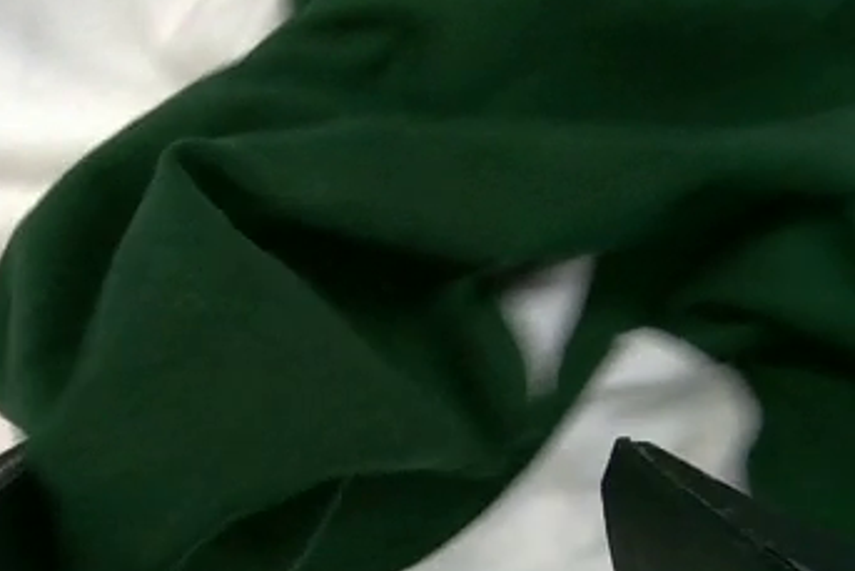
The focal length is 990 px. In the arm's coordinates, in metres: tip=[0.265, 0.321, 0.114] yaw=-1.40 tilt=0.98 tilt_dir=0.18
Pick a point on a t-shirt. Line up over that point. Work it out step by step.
T-shirt: at (492, 230)
Spot straight below the gripper: (333, 462)
Offset right in the image ≈ 0.027 m
Offset up in the image ≈ 0.041 m
Image right, in the arm's axes = (cos(yaw), sin(yaw)) = (cos(-1.40), sin(-1.40)) = (0.170, -0.985)
Image up, in the arm's axes = (-sin(yaw), cos(yaw)) = (0.985, 0.170)
Move = offset right * image right + offset up * image up = 0.027 * (0.170, -0.985) + 0.041 * (0.985, 0.170) = (0.045, -0.020) m
Target = tip + move = (0.265, 0.321) + (0.045, -0.020) = (0.310, 0.301) m
Distance to move = sqrt(0.045^2 + (-0.020)^2) = 0.049 m
Lined up to begin with (within 0.02 m)? 0.049 >= 0.02, so no
